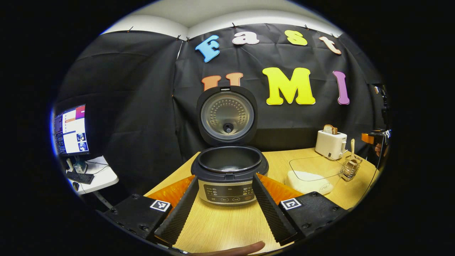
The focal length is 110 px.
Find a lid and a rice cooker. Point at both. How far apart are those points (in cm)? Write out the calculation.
Lid: pixel (226, 102), depth: about 38.9 cm
Rice cooker: pixel (226, 164), depth: about 38.9 cm
Gap in the image plane: about 25.3 cm
Depth gap = 38.9 - 38.9 = 0.0 cm
Straight-line distance = sqrt(gap in the image plane^2 + depth gap^2) = sqrt(25.3^2 + 0.0^2) = 25.3 cm
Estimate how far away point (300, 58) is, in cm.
50.6
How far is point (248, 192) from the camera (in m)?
0.23
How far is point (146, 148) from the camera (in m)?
0.66
